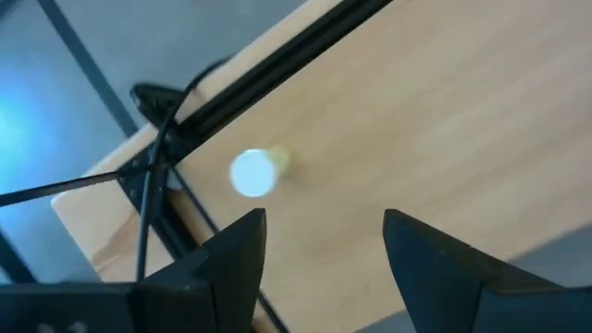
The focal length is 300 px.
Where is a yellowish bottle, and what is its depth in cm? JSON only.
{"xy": [252, 173], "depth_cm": 17.2}
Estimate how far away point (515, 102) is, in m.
0.20
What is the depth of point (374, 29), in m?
0.20
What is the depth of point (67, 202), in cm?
33.8
